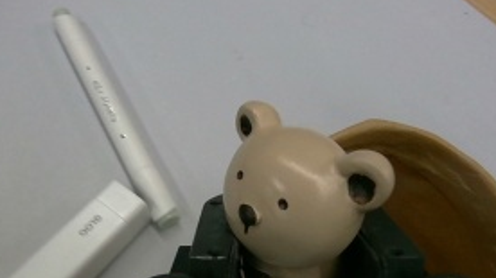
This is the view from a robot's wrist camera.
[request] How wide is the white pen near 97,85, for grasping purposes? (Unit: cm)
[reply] 1.4 centimeters
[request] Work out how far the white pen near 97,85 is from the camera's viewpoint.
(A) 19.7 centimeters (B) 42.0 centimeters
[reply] (A)
